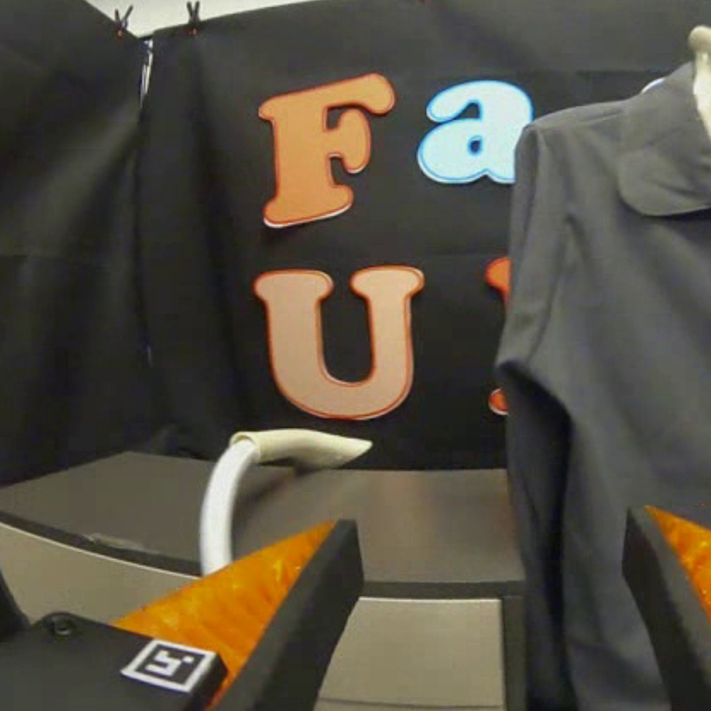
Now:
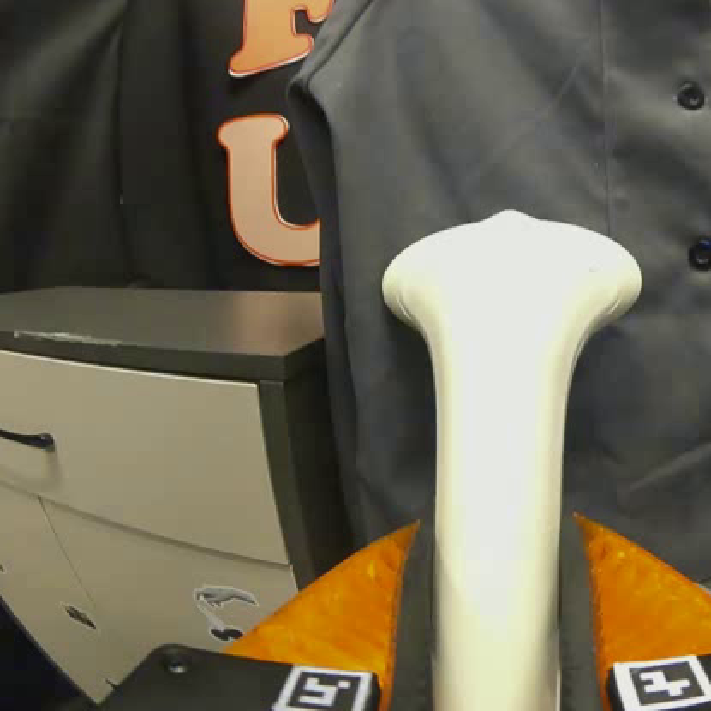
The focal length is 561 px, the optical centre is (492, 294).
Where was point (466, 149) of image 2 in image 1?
[656, 418]
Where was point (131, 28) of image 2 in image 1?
[145, 157]
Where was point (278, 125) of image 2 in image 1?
[322, 285]
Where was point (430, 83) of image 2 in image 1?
[624, 355]
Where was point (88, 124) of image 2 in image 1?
[110, 262]
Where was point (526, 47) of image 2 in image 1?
[694, 322]
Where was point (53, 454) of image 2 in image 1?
hidden
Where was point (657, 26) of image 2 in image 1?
out of view
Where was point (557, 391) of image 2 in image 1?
out of view
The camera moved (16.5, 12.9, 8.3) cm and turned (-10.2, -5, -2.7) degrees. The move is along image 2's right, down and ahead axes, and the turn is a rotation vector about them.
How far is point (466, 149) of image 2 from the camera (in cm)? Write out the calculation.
In image 1: (656, 418)
Lens distortion: too large to triangulate
Estimated depth ≈ 30.4 cm
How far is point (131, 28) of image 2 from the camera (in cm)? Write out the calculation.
In image 1: (145, 157)
Lens distortion: too large to triangulate
Estimated depth ≈ 94.5 cm
